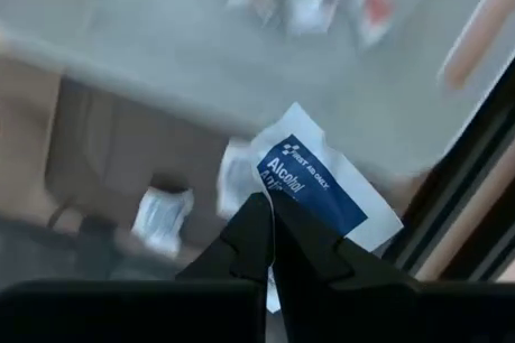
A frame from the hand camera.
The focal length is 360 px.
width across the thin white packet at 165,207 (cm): 3
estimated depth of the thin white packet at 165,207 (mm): 245
